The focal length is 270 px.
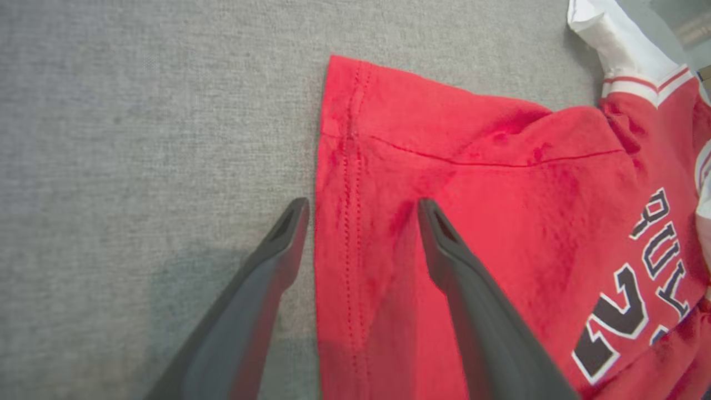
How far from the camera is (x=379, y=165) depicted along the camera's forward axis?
114mm

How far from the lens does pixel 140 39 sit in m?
0.10

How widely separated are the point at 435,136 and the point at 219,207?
96 mm

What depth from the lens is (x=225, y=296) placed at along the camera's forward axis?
0.07 m

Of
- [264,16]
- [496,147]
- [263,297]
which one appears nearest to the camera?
[263,297]

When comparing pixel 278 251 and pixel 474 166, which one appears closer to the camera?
pixel 278 251

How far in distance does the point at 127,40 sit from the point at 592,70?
0.983 ft

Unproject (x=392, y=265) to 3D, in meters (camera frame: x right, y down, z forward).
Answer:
(0.015, 0.030, 0.110)

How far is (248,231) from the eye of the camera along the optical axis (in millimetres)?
95

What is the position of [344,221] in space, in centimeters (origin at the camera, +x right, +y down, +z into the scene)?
(-0.4, 1.2, 10.8)

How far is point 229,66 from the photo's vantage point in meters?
0.11

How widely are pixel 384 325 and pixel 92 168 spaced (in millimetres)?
115

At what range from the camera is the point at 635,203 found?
0.14m

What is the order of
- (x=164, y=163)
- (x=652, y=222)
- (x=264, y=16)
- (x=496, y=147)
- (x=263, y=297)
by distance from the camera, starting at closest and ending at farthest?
(x=263, y=297)
(x=164, y=163)
(x=264, y=16)
(x=496, y=147)
(x=652, y=222)

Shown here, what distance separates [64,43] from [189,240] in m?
0.08

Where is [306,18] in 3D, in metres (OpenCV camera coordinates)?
(-0.022, -0.080, 0.124)

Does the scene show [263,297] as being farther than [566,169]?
No

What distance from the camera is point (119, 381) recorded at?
0.248 feet

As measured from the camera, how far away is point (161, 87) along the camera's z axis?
95mm

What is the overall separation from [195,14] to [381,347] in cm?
15.2

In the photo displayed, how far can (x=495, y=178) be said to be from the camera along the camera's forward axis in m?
0.14

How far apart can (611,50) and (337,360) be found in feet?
0.89

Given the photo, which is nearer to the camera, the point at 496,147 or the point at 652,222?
the point at 496,147
